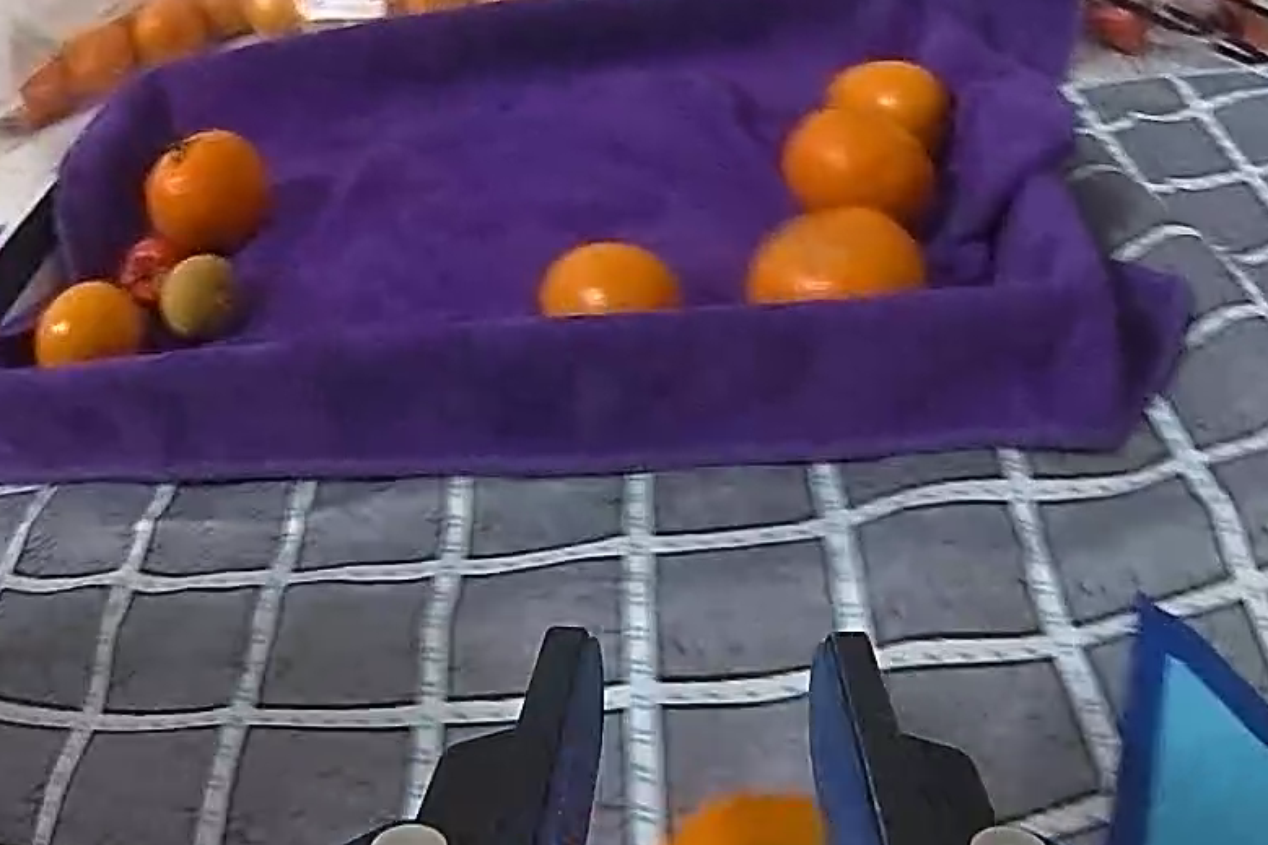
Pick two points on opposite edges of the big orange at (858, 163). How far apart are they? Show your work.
Actual size: about 4.2 cm
Edge pixels: (784, 152), (935, 175)
Apparent size = sqrt((935 - 784)^2 + (175 - 152)^2) = 153 px
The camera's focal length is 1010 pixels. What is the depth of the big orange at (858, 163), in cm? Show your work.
Depth = focal length * actual size / apparent size = 1010 * 4.2 / 153 = 27.7 cm
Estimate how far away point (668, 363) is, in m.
0.214
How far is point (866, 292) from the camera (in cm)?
21.6
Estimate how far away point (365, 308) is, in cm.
27.6
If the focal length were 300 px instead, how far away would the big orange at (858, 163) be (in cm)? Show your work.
Depth = focal length * actual size / apparent size = 300 * 4.2 / 153 = 8.2 cm
